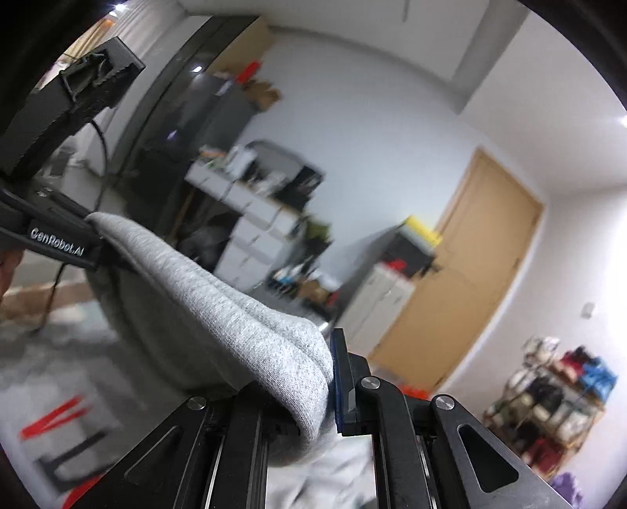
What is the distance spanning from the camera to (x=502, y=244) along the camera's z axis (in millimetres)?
1692

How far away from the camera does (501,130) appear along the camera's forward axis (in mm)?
1382

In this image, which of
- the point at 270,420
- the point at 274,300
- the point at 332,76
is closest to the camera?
the point at 270,420

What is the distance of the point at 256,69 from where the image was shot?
155.3 centimetres

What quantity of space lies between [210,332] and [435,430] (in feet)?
0.274

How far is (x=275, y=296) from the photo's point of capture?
123.4 centimetres

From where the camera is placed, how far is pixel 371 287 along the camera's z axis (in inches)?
55.01

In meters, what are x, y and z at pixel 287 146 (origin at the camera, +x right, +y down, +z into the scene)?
(-0.270, -1.011, 1.758)

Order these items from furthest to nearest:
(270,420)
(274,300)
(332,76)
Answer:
(332,76) → (274,300) → (270,420)

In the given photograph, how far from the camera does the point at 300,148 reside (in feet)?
5.749

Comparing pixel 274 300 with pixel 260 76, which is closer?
pixel 274 300

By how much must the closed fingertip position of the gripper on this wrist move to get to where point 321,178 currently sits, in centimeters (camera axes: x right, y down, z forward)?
(0.2, -60.3, 127.3)

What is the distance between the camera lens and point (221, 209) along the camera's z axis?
179.5cm

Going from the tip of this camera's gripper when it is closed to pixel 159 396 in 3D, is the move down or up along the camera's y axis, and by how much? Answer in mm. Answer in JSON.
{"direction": "down", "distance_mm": 52}

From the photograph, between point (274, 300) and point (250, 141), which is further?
point (250, 141)

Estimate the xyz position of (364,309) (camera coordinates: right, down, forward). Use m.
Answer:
(0.260, 0.225, 1.417)

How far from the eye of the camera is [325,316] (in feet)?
4.234

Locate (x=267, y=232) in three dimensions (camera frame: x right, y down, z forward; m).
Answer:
(-0.320, -0.233, 1.417)

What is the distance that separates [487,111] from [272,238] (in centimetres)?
200.5

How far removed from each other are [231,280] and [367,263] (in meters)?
1.001

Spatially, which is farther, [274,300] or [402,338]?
[402,338]

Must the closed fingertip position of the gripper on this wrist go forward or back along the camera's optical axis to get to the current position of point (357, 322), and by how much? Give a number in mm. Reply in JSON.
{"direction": "forward", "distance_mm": 1305}

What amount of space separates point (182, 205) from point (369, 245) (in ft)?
4.891

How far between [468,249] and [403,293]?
0.883m

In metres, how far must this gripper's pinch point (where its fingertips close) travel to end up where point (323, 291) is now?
1.251

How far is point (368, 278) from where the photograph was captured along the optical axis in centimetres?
140.1

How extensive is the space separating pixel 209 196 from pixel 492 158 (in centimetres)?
248.1
